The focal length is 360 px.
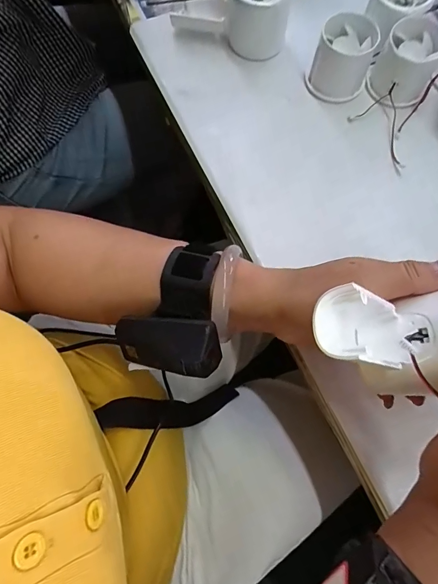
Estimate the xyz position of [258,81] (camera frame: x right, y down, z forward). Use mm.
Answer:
(40, -217, 362)

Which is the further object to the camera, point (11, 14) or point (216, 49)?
point (11, 14)

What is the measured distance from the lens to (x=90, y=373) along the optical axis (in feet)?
1.07

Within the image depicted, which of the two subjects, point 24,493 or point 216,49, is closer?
point 24,493

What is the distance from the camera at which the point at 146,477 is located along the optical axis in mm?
332

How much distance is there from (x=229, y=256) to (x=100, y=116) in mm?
422

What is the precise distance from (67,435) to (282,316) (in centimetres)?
13.6

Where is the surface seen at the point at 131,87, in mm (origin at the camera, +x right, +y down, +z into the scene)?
(-144, -337, 588)

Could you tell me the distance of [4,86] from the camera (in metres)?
0.44

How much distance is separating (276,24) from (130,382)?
1.200 feet

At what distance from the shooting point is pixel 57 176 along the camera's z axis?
53.4 centimetres

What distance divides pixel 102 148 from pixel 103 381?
0.38 m

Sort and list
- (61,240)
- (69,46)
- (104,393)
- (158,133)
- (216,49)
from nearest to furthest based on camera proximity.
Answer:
(61,240) → (104,393) → (216,49) → (69,46) → (158,133)

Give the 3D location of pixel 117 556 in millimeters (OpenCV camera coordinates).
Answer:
(-51, 135, 192)

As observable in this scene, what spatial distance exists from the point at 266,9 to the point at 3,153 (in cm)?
37.2

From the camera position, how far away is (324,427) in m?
0.41

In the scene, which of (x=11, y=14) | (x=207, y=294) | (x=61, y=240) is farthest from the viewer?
(x=11, y=14)

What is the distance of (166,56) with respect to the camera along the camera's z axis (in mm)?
359

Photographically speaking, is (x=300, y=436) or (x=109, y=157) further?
(x=109, y=157)

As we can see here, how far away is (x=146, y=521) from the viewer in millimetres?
321

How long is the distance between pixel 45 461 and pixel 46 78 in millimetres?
514

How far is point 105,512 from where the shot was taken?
0.627ft

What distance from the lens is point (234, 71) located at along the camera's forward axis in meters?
0.36
